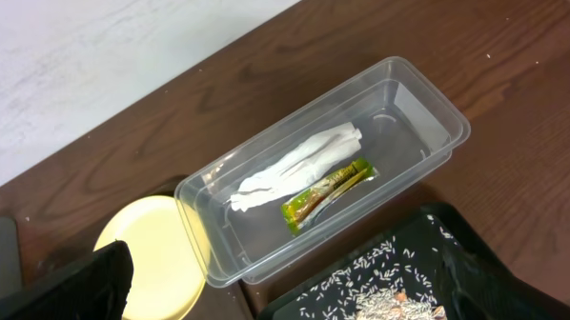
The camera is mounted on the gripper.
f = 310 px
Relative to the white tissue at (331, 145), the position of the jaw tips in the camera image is lower.
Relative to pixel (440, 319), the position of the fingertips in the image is higher.
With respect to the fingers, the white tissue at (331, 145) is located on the right.
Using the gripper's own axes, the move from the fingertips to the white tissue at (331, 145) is 6.7 cm right, 9.0 cm down and 32.1 cm forward.
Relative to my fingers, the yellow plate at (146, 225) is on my left.
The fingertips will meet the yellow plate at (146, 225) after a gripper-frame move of 20.6 cm left, 21.9 cm down and 31.1 cm forward.
